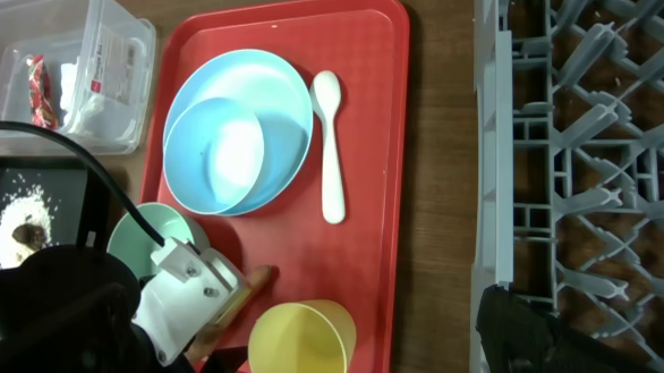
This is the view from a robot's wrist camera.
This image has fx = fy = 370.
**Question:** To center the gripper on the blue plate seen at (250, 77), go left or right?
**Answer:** left

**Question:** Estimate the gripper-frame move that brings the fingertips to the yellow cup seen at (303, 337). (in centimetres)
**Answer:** 0.2 centimetres left, 20.7 centimetres down, 16.7 centimetres forward

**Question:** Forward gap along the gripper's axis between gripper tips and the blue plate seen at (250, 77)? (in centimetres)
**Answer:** approximately 34.4 centimetres

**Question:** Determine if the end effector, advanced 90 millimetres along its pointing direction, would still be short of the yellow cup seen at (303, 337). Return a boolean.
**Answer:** true

